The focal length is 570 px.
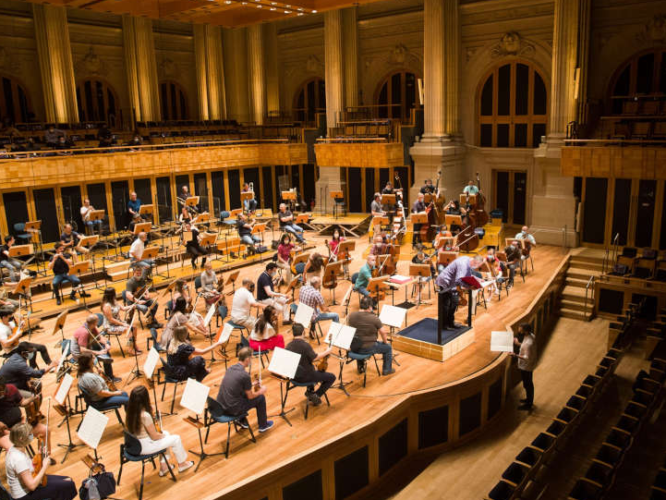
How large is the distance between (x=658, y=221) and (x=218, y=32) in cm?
1874

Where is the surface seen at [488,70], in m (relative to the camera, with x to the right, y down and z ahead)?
(5.08, -5.86, 18.28)

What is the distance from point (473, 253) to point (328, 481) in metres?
9.07

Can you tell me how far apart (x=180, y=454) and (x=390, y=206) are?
12262mm

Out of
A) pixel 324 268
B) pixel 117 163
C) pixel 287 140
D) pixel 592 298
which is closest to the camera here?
pixel 324 268

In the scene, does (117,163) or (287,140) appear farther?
(287,140)

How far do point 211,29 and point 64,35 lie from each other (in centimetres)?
593

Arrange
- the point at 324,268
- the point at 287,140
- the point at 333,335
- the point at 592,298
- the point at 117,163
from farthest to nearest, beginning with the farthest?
1. the point at 287,140
2. the point at 117,163
3. the point at 592,298
4. the point at 324,268
5. the point at 333,335

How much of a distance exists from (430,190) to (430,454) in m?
9.65

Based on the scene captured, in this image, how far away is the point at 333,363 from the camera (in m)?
9.17

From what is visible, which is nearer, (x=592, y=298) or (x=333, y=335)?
(x=333, y=335)

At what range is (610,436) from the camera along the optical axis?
7.07 metres

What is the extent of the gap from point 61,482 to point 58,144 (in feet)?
45.0

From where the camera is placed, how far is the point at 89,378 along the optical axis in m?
6.69

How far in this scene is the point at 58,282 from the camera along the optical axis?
12184 millimetres

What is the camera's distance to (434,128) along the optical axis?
1893cm

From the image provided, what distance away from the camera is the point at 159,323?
10.5 metres

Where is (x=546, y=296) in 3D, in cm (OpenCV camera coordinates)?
(459, 99, 1204)

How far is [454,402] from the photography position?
8225 millimetres

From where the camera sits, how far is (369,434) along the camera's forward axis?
7.22m

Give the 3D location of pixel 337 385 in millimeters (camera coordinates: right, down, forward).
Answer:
(72, 1968, 8273)

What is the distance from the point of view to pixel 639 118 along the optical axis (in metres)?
14.0

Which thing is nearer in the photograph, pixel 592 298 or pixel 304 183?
pixel 592 298
